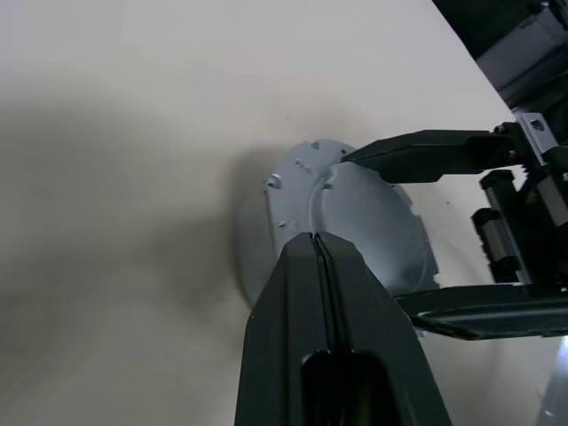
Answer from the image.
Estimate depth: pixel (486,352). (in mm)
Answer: 216 millimetres
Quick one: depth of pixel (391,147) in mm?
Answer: 154 millimetres
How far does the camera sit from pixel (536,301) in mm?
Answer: 117 millimetres
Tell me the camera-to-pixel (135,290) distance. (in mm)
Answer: 118 millimetres
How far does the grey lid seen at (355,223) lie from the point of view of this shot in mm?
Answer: 138 millimetres
